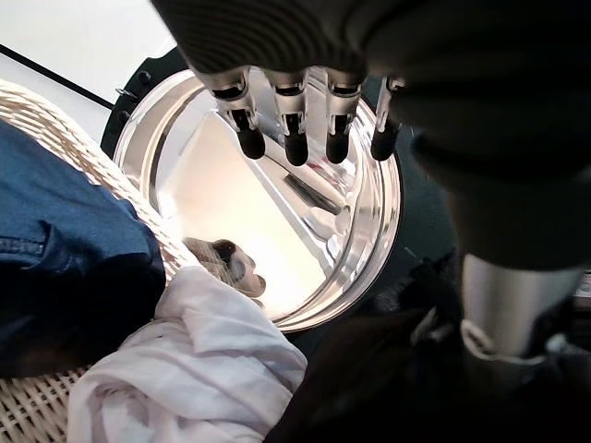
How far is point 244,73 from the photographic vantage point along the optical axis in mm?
99

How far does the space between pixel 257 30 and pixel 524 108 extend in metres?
0.058

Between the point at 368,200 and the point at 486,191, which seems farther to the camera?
the point at 368,200

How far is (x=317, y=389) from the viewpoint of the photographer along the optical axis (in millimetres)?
112

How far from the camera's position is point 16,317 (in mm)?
156

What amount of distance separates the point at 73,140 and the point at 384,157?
30.6 cm

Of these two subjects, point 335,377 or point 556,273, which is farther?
point 335,377

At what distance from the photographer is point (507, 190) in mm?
56

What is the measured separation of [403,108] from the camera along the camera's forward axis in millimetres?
61

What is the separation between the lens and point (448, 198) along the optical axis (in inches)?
2.62

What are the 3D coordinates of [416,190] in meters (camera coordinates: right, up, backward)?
(0.132, 0.054, -0.331)

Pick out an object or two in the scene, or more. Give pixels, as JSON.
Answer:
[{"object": "white garment", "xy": [184, 368]}]

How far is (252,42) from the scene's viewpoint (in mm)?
72

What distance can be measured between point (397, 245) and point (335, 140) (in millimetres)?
200

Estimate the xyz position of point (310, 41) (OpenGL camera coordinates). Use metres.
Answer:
(0.002, 0.046, -0.067)

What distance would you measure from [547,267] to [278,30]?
80 millimetres

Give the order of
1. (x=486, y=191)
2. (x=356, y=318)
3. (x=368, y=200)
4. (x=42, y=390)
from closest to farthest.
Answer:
(x=486, y=191) < (x=356, y=318) < (x=42, y=390) < (x=368, y=200)

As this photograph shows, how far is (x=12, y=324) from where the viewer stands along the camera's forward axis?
6.13 inches
